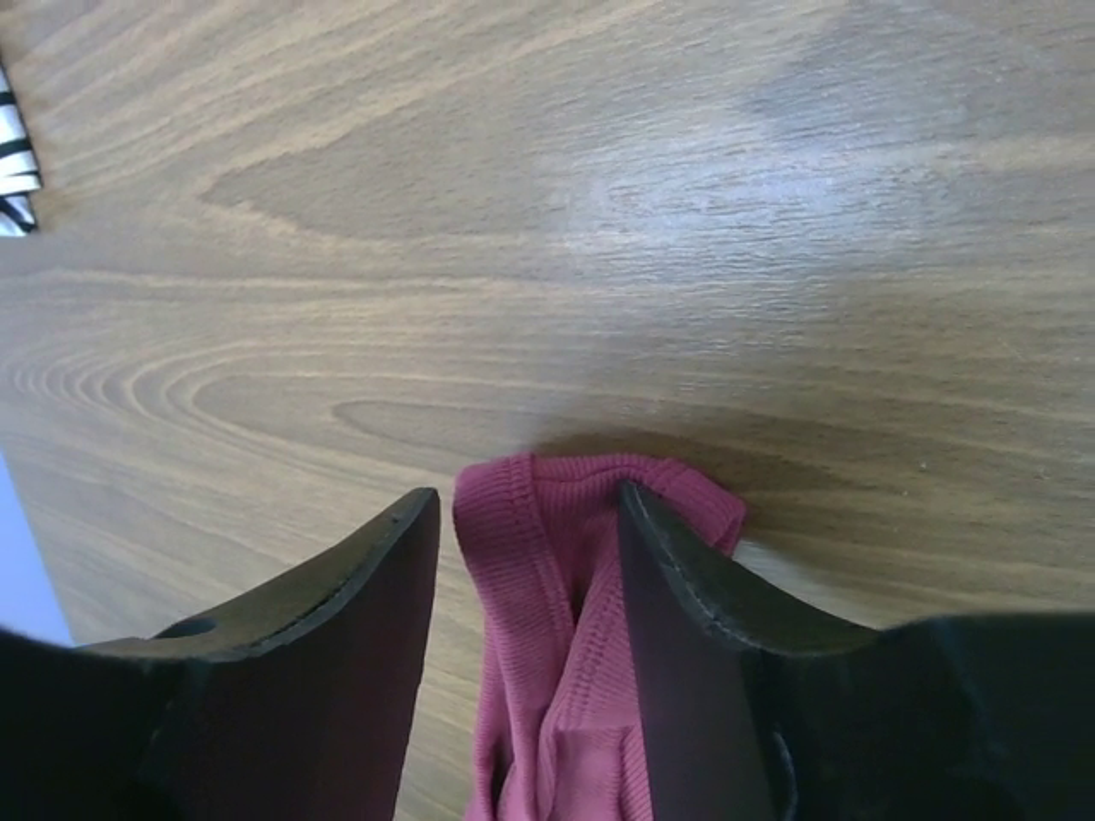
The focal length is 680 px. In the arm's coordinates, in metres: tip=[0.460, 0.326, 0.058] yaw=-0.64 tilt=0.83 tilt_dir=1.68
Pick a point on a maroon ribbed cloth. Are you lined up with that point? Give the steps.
Maroon ribbed cloth: pixel (560, 753)
Where the gripper would land if lowered vertically: (527, 502)
Gap right in the picture ≈ 0.001 m
Gap up in the picture ≈ -0.075 m
Picture right, in the arm's axes = (cos(yaw), sin(yaw)) = (cos(-0.64), sin(-0.64)) = (0.802, -0.597)
Picture up, in the arm's axes = (-sin(yaw), cos(yaw)) = (0.597, 0.802)
Move = gap right · picture right + gap up · picture up = 0.001 · (0.802, -0.597) + (-0.075) · (0.597, 0.802) = (-0.044, -0.061) m
New position = tip + move = (0.460, 0.326) + (-0.044, -0.061) = (0.416, 0.265) m
Length of the move = √((-0.044)² + (-0.061)²) = 0.075 m
Lined up (within 0.02 m)? 0.075 ≥ 0.02, so no
